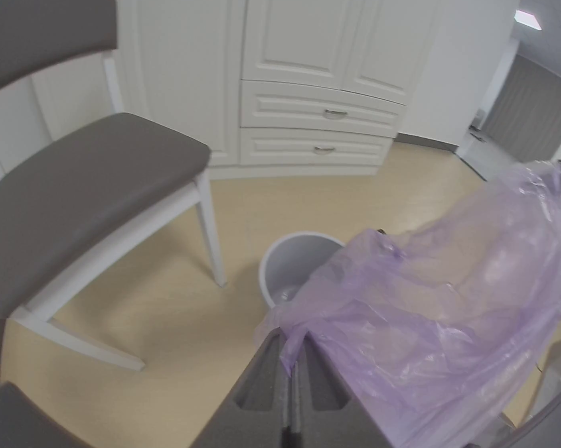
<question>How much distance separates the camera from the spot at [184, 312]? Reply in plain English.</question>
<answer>0.534 meters.</answer>
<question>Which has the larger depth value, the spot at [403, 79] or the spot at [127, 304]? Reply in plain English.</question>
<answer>The spot at [403, 79] lies farther out.</answer>
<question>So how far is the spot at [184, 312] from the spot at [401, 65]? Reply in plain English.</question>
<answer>They're about 1.236 meters apart.</answer>
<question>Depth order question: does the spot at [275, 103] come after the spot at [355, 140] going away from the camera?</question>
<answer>no</answer>
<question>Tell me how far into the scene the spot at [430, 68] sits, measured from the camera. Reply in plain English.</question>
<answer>Around 1.143 meters.</answer>
